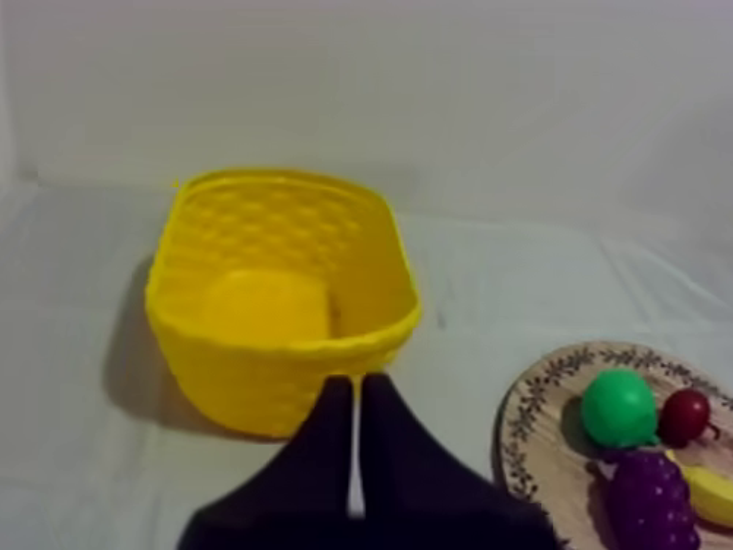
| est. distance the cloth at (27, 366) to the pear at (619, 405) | 50.5cm |
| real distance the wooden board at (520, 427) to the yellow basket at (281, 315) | 24.1cm |
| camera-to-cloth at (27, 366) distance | 42.1cm |
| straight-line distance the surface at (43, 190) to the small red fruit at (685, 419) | 76.7cm |
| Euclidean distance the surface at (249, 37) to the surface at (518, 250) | 41.2cm |
